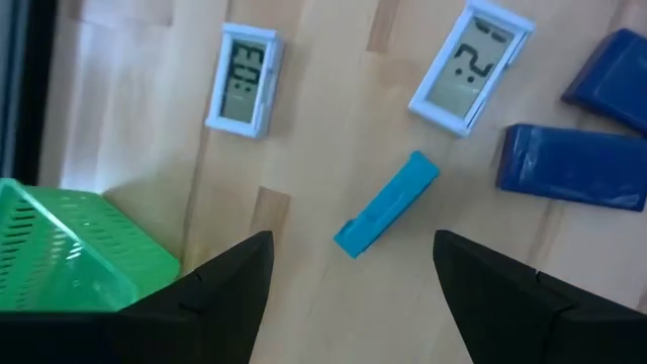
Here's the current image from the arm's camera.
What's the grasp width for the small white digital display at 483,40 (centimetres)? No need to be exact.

2

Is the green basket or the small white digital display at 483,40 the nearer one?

small white digital display

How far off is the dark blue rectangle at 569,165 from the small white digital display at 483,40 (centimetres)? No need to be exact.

7

